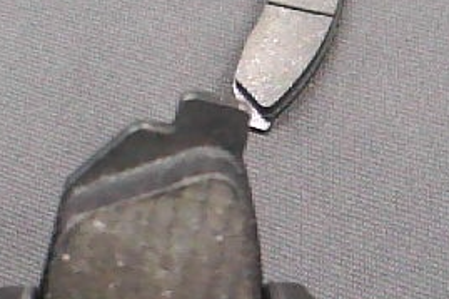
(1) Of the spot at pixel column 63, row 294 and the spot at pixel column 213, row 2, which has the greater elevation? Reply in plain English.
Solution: The spot at pixel column 63, row 294 is higher.
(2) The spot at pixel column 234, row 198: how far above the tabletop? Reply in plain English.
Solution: It's 25.2cm up.
